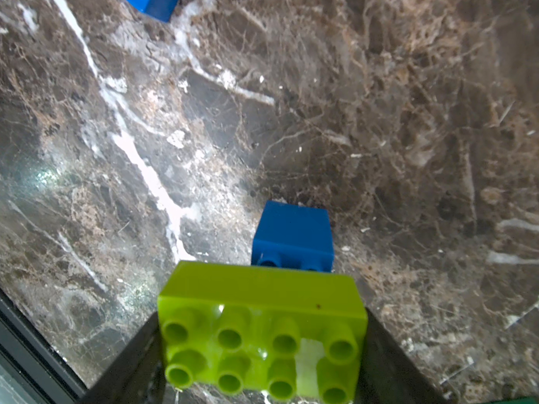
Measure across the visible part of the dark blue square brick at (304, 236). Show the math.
Physical span ≈ 3.1 cm
Edge pixels: (256, 232), (332, 239)
Apparent span = √((332 - 256)² + (239 - 232)²) = 76 px
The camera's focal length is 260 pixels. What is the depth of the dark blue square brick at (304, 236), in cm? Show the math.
Distance = focal length × physical span / apparent span = 260 × 3.1 / 76 = 10.6 cm
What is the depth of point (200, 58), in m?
0.12
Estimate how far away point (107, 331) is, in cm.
18.8
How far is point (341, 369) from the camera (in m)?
0.07
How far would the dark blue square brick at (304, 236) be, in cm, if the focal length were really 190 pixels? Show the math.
Distance = focal length × physical span / apparent span = 190 × 3.1 / 76 = 7.8 cm
